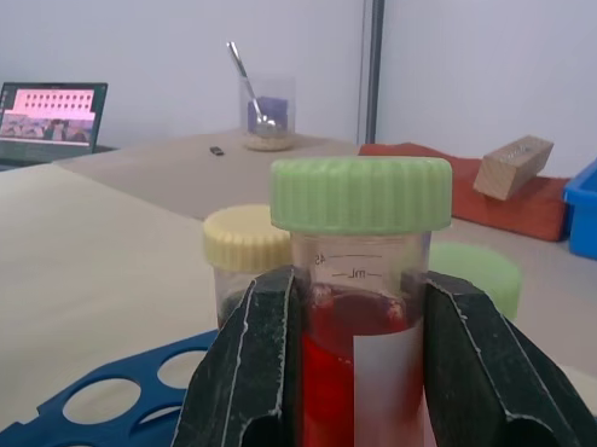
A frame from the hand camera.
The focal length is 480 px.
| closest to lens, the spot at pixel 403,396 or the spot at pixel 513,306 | spot at pixel 403,396 |
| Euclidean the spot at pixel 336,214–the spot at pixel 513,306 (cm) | 7.9 |
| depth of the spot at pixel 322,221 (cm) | 7.6 |
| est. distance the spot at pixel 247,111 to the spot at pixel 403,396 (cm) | 68.5 |
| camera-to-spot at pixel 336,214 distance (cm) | 7.4 |
